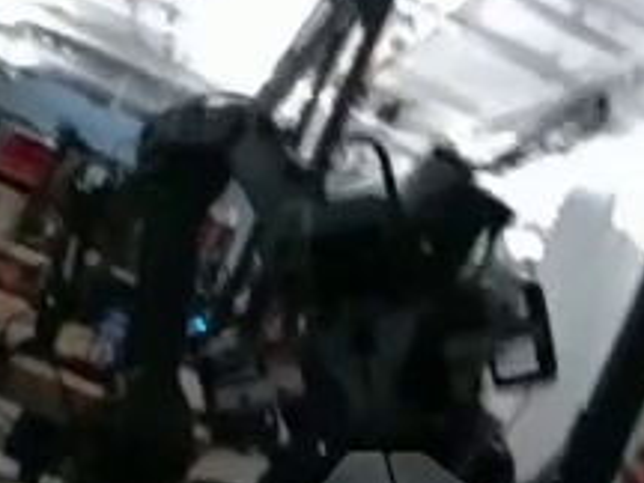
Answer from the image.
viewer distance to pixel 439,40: 5.2 m.
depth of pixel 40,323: 1.9 m.
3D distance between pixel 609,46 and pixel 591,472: 4.2 m.
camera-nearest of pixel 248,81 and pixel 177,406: Pixel 177,406.
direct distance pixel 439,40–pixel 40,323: 3.7 m.
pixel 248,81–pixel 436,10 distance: 1.1 m.
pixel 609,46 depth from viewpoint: 4.7 m.
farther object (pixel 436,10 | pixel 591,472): Pixel 436,10.
